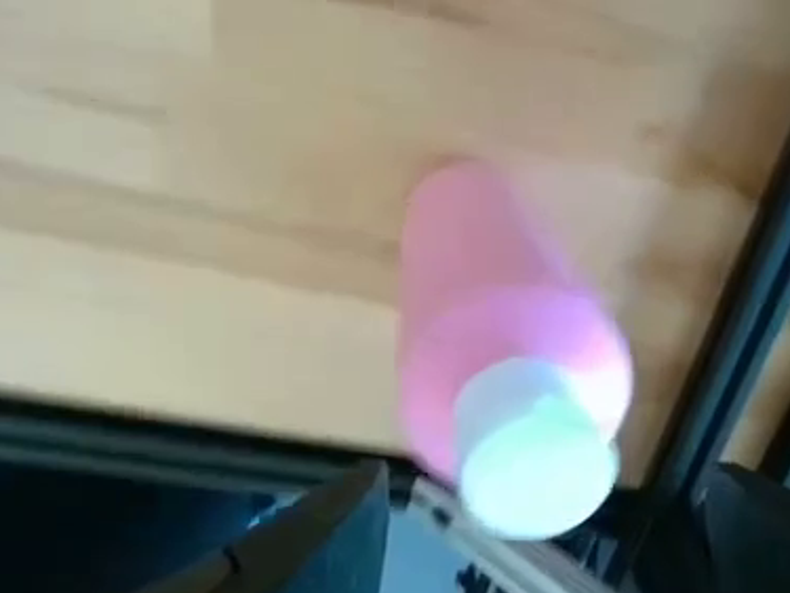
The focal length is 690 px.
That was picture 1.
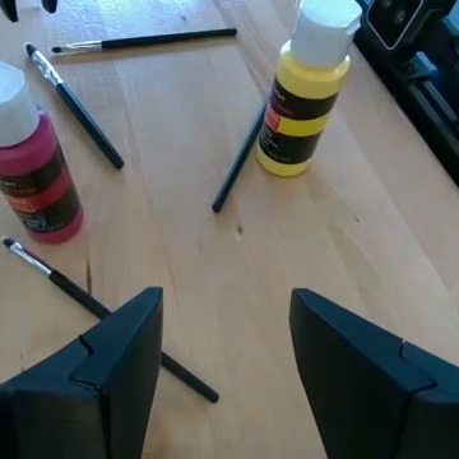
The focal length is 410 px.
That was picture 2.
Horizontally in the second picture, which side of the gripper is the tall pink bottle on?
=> Left.
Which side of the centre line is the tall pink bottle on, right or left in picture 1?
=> Right.
